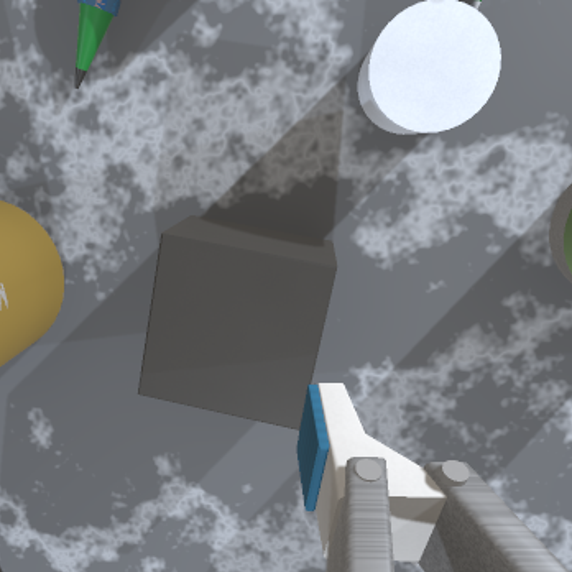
The block located at [237, 319] lies to the gripper's right.
The lateral correction needed for the cylinder located at [429, 68] is to the right.
In the gripper's forward direction, the gap from the tips to the block located at [237, 319] measures 6.8 centimeters.
Distance from the claw tips to pixel [99, 160] is estimated at 15.1 centimeters.
